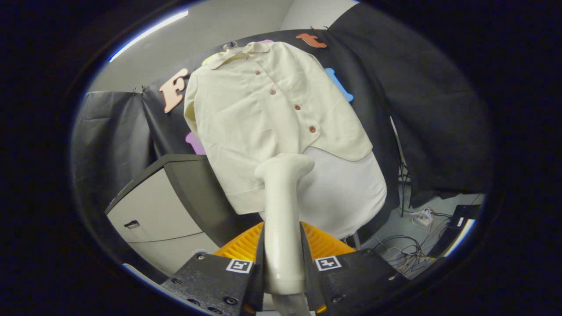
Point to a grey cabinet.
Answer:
[162, 206]

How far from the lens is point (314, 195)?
12.95 inches

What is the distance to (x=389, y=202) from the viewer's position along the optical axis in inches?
33.10

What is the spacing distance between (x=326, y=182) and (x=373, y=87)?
849mm

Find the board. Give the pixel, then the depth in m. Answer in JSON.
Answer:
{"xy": [347, 193], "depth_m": 0.329}

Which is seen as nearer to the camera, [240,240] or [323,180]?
[240,240]

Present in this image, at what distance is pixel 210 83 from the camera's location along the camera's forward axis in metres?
0.329

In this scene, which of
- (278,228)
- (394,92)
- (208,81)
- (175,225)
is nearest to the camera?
(278,228)

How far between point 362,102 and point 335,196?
0.696 metres

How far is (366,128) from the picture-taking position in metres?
0.700

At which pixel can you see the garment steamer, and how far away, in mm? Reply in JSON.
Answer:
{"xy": [282, 206], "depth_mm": 133}

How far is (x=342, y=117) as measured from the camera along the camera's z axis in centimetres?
32.7

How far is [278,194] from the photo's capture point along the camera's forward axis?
0.143m

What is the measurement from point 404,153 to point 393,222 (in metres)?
0.674

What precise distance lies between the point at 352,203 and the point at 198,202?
1.153 ft

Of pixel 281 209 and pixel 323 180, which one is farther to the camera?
pixel 323 180

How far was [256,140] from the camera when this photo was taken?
326 millimetres

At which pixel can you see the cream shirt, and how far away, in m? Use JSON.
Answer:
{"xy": [267, 118], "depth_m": 0.331}

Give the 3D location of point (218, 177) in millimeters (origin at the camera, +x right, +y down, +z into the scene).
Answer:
(-161, 39, 326)

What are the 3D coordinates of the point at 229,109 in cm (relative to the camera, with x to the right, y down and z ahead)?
(-14.0, -16.1, 32.6)

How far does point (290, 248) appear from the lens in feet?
0.306
